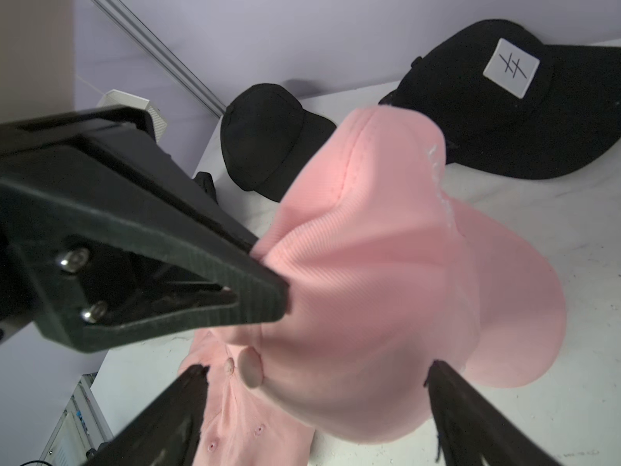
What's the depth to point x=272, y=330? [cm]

Roughly 9.2 cm.

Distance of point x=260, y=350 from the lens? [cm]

Somewhere near 9.5 cm.

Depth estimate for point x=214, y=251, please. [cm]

I'd estimate 8.0 cm.

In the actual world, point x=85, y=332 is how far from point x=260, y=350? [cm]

About 6.2 cm apart.

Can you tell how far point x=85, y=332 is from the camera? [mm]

Its depth is about 94 mm.

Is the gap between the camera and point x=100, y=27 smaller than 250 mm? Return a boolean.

False

